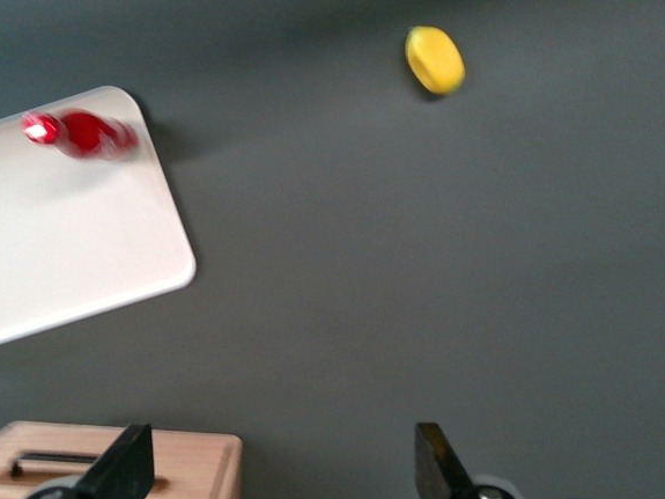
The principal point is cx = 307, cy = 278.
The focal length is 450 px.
Operator: Suppose the camera sits at the origin with axes x forward, y left, z up. Where, in cm, is the bottle?
Robot: (45.9, 23.3, 15.0)
